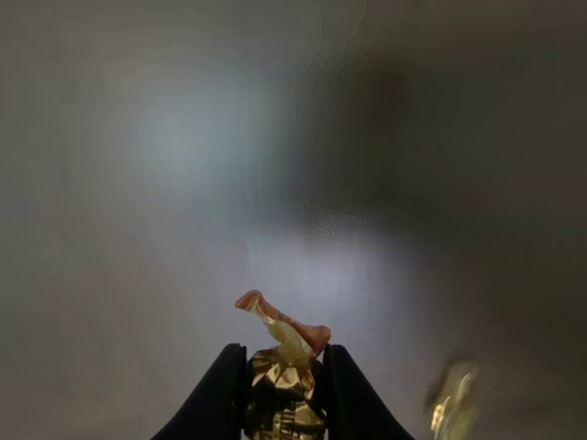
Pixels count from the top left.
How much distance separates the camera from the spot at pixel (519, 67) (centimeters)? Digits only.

17.2

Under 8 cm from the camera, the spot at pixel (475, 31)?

no

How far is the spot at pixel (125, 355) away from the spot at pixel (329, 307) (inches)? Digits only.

4.6

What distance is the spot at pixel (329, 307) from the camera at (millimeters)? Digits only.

205

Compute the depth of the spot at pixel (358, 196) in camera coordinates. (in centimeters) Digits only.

19.2

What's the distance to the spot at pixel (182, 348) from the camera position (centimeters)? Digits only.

21.7

